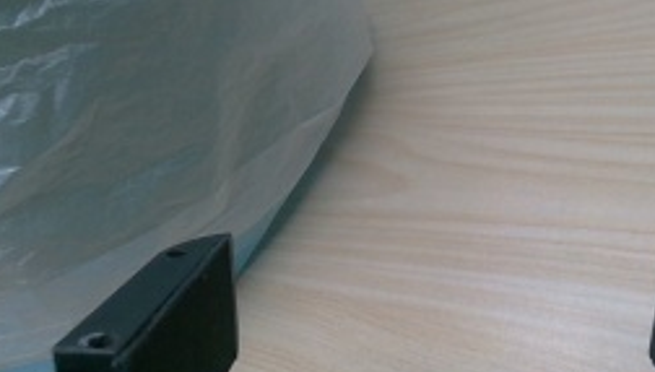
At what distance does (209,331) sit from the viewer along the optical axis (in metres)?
0.083

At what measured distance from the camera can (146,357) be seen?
0.068m

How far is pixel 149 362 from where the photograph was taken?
68mm

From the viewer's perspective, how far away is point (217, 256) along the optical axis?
0.286ft

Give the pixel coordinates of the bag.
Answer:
[58,94]

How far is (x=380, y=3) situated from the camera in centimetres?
33.2

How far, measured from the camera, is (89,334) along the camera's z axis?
0.067m
